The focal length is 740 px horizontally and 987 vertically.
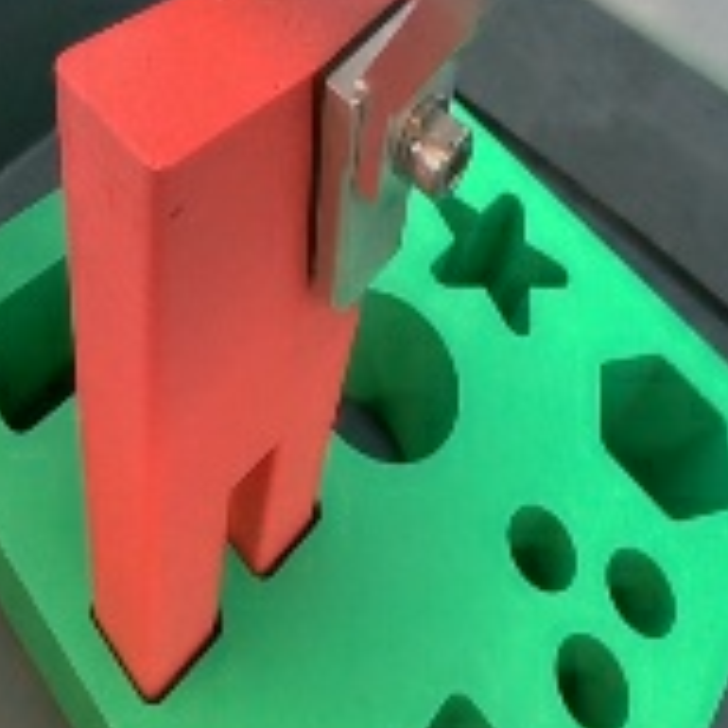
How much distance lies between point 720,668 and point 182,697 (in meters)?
0.158

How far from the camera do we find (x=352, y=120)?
10.9 centimetres

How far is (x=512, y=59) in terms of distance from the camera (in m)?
0.404

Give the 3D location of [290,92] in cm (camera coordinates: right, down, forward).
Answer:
(-1.1, -2.9, 10.5)

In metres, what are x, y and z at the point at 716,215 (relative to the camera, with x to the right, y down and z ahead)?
(0.171, -0.055, 0.388)

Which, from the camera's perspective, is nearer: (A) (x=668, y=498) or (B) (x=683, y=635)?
(B) (x=683, y=635)

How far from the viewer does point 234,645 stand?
0.191 m

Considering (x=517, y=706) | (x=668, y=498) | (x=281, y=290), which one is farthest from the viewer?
(x=668, y=498)

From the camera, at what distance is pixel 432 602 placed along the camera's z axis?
0.214 metres

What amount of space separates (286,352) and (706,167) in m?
0.311

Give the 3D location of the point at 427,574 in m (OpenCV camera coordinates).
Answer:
(0.018, 0.045, 0.217)

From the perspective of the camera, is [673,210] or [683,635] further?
[673,210]

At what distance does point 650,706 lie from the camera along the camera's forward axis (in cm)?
21.9

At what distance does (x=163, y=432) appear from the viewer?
124 mm

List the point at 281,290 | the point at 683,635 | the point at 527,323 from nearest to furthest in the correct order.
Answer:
1. the point at 281,290
2. the point at 683,635
3. the point at 527,323

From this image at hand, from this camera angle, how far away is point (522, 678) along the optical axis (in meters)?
0.211

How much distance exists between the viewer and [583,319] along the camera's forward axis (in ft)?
0.934

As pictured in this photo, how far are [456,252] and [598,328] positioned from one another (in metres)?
0.059

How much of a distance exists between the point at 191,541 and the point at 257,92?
7.8 cm

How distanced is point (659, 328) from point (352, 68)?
0.708ft

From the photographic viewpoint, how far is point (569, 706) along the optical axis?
240 mm

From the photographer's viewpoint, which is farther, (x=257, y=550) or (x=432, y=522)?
(x=432, y=522)

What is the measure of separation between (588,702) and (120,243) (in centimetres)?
18.8
